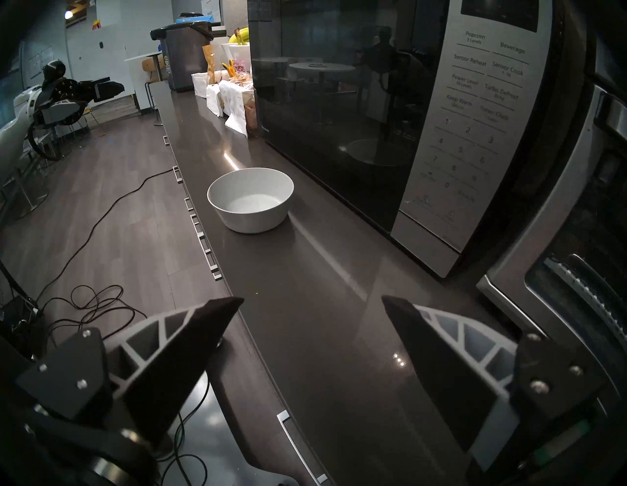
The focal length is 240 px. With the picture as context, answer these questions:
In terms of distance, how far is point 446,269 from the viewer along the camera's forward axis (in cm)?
24.4

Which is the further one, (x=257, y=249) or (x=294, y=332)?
(x=257, y=249)

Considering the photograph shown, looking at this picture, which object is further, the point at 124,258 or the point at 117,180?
the point at 117,180

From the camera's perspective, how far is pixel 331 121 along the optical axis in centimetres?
32.2

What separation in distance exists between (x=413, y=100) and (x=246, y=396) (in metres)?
1.069

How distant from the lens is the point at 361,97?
10.29 inches

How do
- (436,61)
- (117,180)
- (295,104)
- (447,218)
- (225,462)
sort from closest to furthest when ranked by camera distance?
(436,61) → (447,218) → (295,104) → (225,462) → (117,180)

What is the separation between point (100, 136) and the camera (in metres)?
3.335

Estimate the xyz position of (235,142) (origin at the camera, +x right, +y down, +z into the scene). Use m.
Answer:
(-0.181, -0.228, 0.558)

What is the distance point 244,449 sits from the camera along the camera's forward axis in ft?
2.388

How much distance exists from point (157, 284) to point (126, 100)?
499.2cm

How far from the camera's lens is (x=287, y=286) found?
0.862 ft

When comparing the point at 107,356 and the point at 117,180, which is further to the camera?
the point at 117,180

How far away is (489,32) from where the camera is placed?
0.127 m

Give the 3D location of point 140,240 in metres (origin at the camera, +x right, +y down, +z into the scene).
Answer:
(-1.204, 0.021, 1.575)

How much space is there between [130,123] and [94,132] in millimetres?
770

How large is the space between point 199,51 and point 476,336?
143.4cm

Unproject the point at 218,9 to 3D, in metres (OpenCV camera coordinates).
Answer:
(-0.702, -1.752, 1.490)

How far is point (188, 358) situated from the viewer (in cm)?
7.4

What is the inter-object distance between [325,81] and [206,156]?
32.1 cm

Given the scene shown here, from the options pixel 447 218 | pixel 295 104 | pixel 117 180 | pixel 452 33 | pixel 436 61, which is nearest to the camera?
pixel 452 33

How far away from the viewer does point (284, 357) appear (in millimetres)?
207

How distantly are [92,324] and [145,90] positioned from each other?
4.303m
